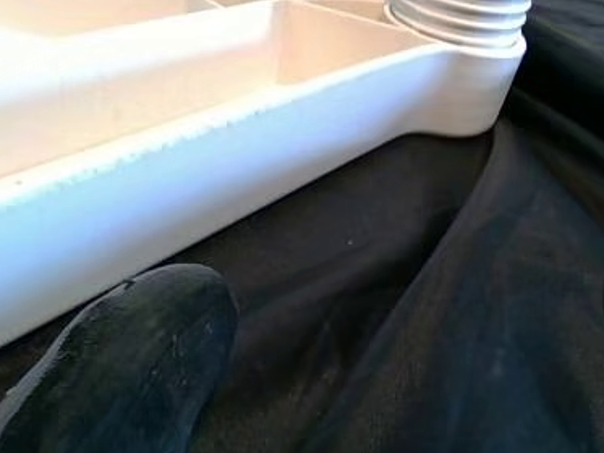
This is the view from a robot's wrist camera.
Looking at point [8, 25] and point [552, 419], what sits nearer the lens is point [552, 419].
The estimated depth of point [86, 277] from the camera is 138 mm.
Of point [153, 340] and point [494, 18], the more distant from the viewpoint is point [494, 18].
